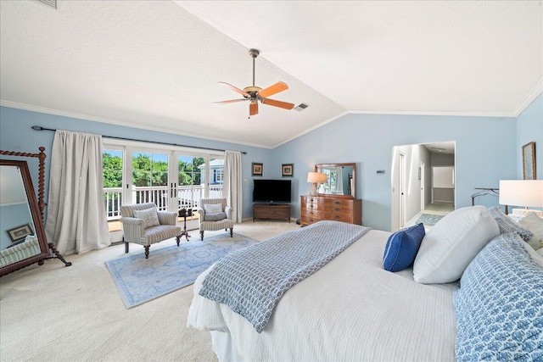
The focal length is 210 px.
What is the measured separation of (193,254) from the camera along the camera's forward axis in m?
3.39

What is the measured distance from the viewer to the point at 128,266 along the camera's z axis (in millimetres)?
2912

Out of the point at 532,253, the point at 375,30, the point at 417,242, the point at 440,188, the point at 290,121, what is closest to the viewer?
the point at 532,253

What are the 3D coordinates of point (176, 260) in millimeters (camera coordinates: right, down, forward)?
(-1414, 1181, 3133)

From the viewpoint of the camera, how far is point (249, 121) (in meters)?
4.70

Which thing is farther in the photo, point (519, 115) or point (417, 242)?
point (519, 115)

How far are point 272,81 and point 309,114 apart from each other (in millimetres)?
1748

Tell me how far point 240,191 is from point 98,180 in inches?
121

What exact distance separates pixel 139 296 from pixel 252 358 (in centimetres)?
174

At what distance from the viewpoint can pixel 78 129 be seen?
11.6ft

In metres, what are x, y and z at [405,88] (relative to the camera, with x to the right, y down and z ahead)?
(1.92, -1.33, 3.04)

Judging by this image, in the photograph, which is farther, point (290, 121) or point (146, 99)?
point (290, 121)

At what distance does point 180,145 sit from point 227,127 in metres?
1.13

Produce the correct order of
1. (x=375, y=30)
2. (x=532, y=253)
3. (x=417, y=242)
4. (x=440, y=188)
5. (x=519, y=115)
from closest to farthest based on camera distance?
(x=532, y=253) < (x=417, y=242) < (x=375, y=30) < (x=519, y=115) < (x=440, y=188)

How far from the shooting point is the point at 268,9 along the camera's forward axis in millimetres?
1826

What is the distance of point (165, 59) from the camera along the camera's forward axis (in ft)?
8.23

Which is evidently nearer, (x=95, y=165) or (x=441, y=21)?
(x=441, y=21)

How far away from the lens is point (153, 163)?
4.50 m

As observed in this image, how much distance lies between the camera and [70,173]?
3.37 metres

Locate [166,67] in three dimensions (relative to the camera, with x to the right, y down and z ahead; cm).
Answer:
(-131, -142, 265)

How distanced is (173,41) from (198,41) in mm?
262

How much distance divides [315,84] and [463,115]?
8.68 feet

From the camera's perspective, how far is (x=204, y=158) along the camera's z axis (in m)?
5.33
